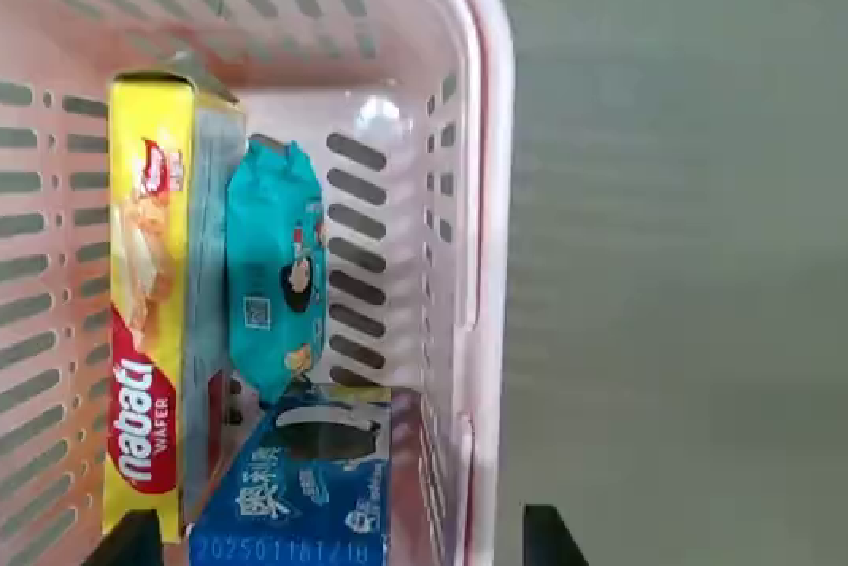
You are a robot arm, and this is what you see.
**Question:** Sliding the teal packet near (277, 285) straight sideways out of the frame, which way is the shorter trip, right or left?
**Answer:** left

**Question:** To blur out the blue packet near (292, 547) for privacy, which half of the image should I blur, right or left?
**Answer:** left

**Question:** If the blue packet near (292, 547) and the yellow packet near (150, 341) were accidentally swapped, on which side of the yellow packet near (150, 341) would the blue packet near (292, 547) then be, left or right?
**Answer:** left

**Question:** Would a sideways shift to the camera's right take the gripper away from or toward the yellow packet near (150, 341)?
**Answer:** away from

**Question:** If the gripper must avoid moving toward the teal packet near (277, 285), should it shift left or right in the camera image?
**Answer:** right

